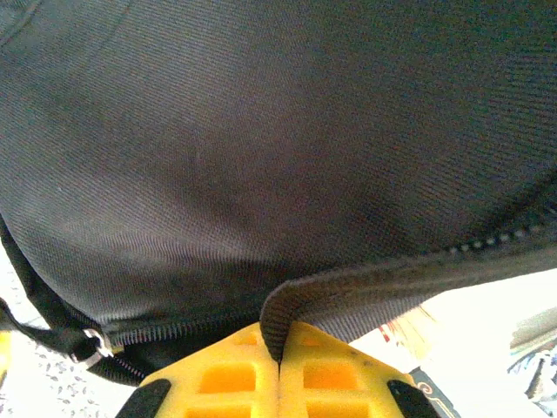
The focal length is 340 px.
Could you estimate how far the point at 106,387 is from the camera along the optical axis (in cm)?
77.6

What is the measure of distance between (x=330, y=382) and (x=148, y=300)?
0.098m

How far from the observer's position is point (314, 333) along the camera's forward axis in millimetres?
83

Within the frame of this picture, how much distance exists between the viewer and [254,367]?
6.9 cm

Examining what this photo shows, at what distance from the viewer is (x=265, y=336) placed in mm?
81

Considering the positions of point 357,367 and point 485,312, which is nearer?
point 357,367

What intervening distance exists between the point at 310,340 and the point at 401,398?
1.04 inches

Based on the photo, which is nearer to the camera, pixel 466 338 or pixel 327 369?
pixel 327 369

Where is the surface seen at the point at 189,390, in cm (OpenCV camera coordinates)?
(-1.6, 3.2, 6.1)

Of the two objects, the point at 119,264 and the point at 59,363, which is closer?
the point at 119,264

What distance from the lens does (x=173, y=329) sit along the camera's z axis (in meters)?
0.136

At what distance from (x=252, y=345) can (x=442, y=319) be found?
141 millimetres

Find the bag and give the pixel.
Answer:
(261, 131)

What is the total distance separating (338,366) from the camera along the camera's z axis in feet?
0.231

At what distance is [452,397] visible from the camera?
0.189 metres

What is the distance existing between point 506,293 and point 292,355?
0.131 m

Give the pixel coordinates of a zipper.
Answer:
(174, 331)

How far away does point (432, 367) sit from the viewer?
19.2cm

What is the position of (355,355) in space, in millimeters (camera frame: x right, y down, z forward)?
(16, 30, 72)
